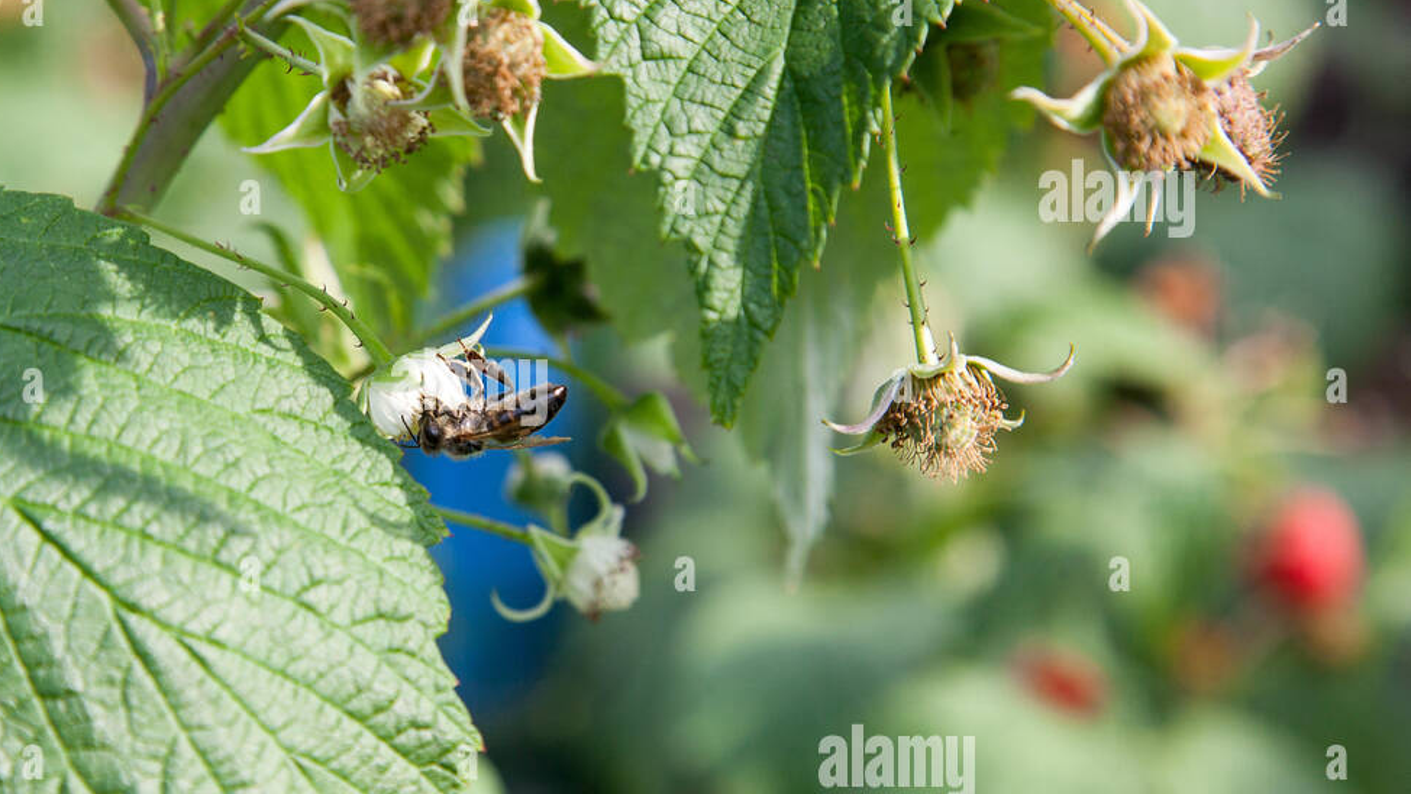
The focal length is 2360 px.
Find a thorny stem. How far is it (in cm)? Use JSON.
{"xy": [903, 233], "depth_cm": 20.8}
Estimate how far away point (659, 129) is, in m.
0.20
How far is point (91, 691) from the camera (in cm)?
19.3
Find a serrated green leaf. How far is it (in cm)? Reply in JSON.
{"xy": [99, 568], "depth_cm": 19.7}
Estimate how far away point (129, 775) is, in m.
0.19
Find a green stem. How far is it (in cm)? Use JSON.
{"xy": [225, 31], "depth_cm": 21.8}
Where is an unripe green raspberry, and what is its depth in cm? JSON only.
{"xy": [1158, 115], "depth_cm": 20.3}
